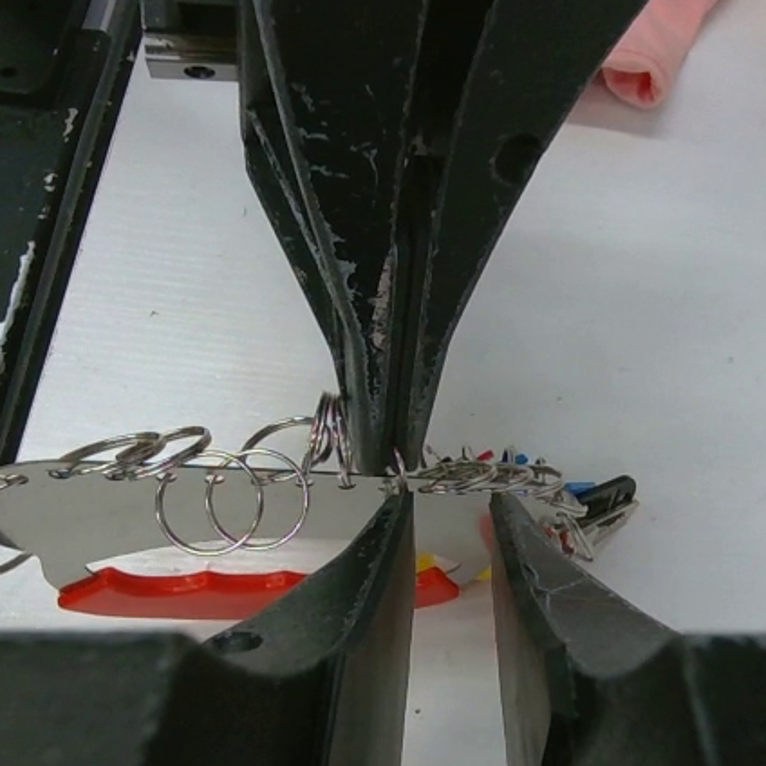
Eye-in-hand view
Prompt: From the camera's perspective, should a hand pushing the red handle seen at x=111, y=591 sideways away from the gripper start on its left or right side?
Response: right

Prompt: Would pulling the red handle seen at x=111, y=591 to the right bring it closer to the centre of the photo?
Response: yes

